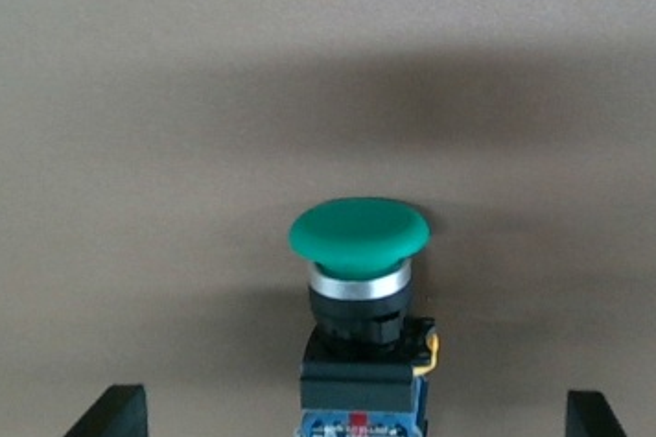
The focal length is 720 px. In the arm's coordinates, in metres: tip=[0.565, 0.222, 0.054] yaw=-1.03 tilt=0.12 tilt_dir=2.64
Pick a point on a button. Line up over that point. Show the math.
Button: pixel (360, 340)
Going straight down, the gripper lands at: (381, 346)
Error right in the picture ≈ -0.007 m
Error up in the picture ≈ 0.001 m
Picture right, in the arm's axes = (cos(yaw), sin(yaw)) = (cos(-1.03), sin(-1.03)) = (0.515, -0.857)
Picture up, in the arm's axes = (-sin(yaw), cos(yaw)) = (0.857, 0.515)
Move = error right * picture right + error up * picture up = -0.007 * (0.515, -0.857) + 0.001 * (0.857, 0.515) = (-0.003, 0.007) m
Goal = tip + move = (0.565, 0.222) + (-0.003, 0.007) = (0.562, 0.229) m
Length of the move = sqrt((-0.003)^2 + 0.007^2) = 0.008 m
Lined up before moving (within 0.02 m)? 0.008 < 0.02, so yes
